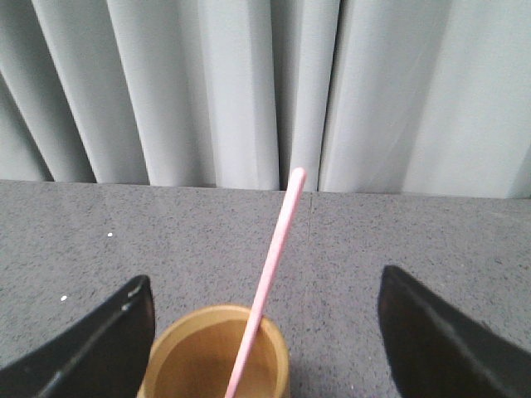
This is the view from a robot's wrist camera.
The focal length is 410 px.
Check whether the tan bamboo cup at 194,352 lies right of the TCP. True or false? false
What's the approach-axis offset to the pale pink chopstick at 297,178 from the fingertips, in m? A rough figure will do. 0.12
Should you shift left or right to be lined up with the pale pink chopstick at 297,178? right
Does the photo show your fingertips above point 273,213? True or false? false
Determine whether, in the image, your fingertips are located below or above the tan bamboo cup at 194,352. above
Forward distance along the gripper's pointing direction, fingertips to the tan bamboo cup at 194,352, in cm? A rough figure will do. 11
